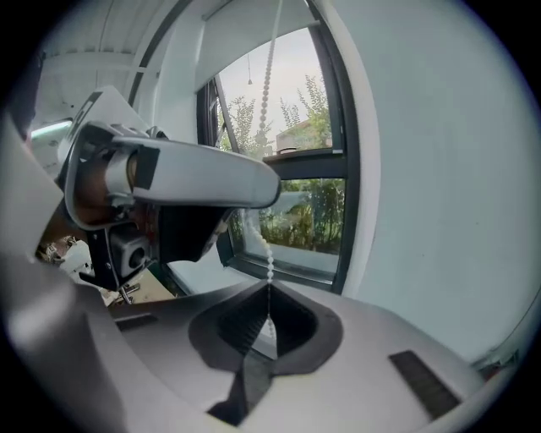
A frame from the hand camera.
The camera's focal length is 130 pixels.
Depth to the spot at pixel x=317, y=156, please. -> ~401 millimeters.
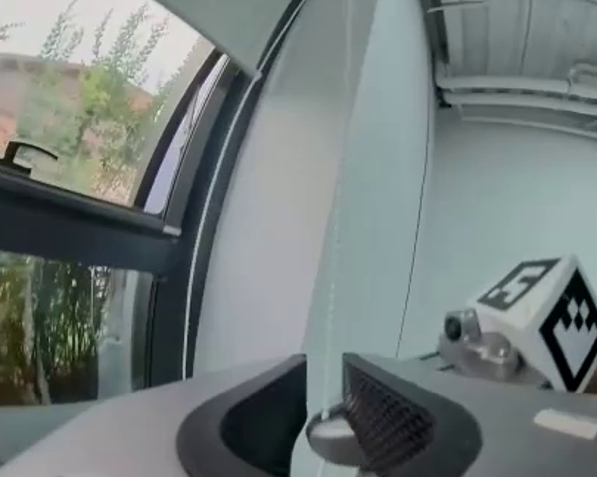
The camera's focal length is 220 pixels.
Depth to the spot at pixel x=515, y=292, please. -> ~102 millimeters.
